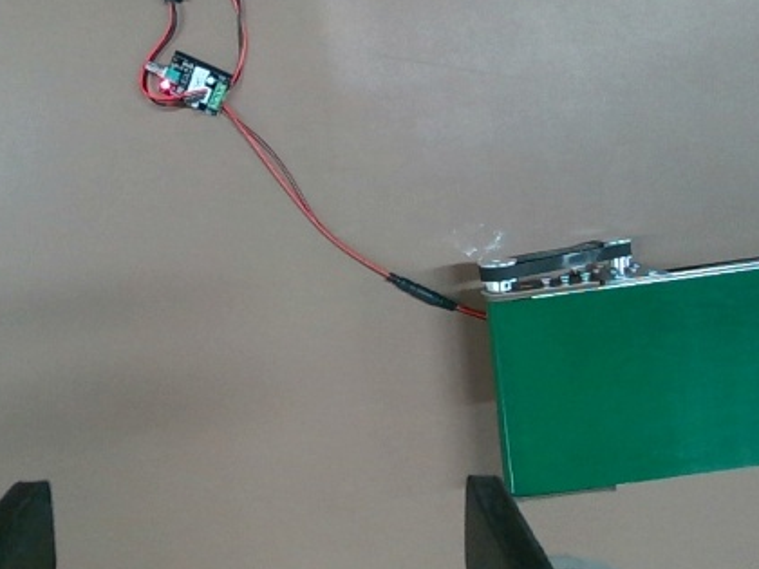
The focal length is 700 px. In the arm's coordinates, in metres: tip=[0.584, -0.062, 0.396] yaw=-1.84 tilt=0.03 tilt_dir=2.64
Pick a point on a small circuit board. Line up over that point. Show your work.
Small circuit board: at (190, 76)
Spot straight below the gripper: (298, 250)
Gap right in the image ≈ -0.081 m
Gap up in the image ≈ 0.139 m
Image right, in the arm's axes = (cos(yaw), sin(yaw)) = (cos(-1.84), sin(-1.84)) = (-0.266, -0.964)
Image up, in the arm's axes = (-sin(yaw), cos(yaw)) = (0.964, -0.266)
Move = gap right · image right + gap up · image up = -0.081 · (-0.266, -0.964) + 0.139 · (0.964, -0.266) = (0.156, 0.041) m
New position = tip + move = (0.584, -0.062) + (0.156, 0.041) = (0.740, -0.021) m
Length of the move = √(0.156² + 0.041²) = 0.161 m
Lined up to begin with (within 0.02 m)? 0.161 ≥ 0.02, so no
